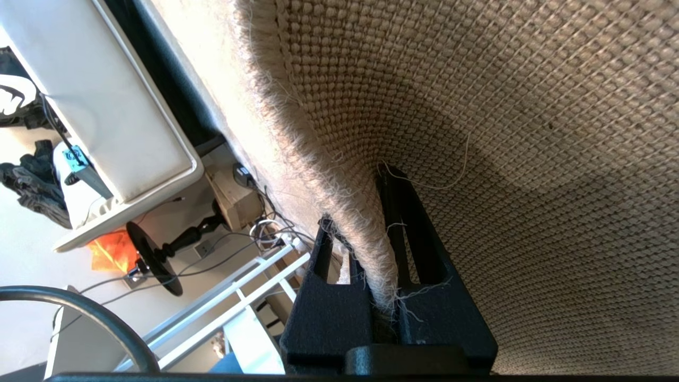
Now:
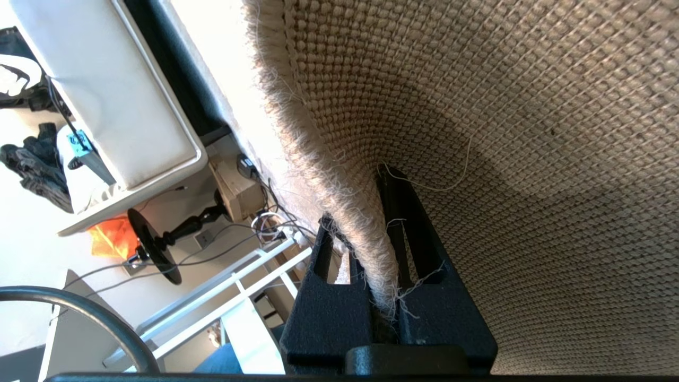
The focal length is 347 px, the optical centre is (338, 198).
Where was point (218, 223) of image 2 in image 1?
[217, 232]
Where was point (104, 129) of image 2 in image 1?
[99, 144]
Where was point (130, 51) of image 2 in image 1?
[122, 65]
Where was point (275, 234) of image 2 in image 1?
[274, 241]
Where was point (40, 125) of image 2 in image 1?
[36, 142]
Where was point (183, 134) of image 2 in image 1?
[178, 145]
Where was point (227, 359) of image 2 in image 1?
[230, 369]
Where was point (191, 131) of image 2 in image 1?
[186, 142]
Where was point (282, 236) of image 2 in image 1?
[281, 243]
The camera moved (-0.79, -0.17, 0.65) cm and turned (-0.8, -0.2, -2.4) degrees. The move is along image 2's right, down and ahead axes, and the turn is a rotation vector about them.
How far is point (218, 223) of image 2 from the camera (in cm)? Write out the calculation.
Match in image 1: (217, 232)
Lens distortion: small
Without the rotation = (217, 232) rotated by (0.8, 0.2, 2.4) degrees = (217, 222)
Shift in x = 217 - 218 = -1 px, too small to triangulate
Depth by eye ≈ 191.2 cm
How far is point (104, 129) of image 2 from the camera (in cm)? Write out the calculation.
Match in image 1: (99, 144)
Lens distortion: small
Without the rotation = (99, 144) rotated by (0.8, 0.2, 2.4) degrees = (103, 129)
Shift in x = 103 - 104 = -1 px, too small to triangulate
Depth by eye ≈ 108.0 cm
